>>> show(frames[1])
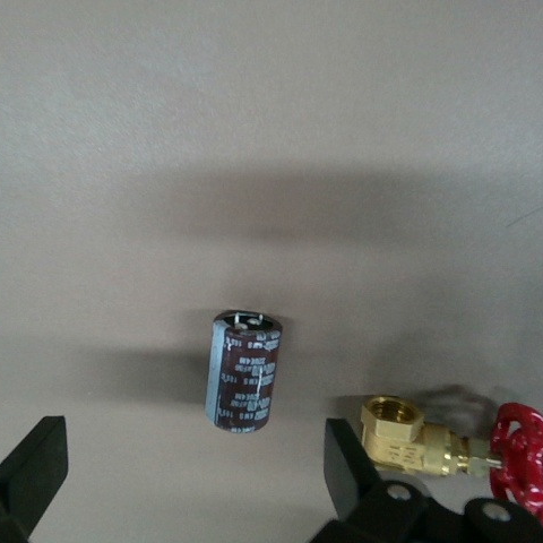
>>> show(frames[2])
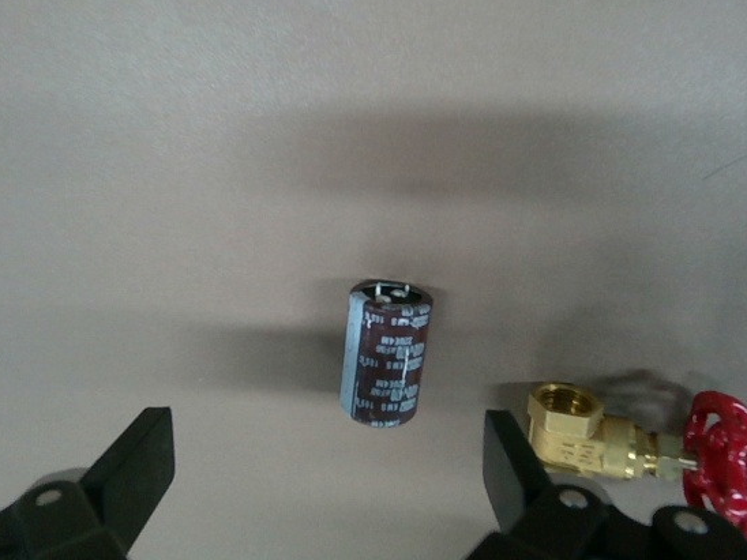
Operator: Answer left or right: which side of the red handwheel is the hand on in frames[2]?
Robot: Left.
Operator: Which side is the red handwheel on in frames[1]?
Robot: Right.
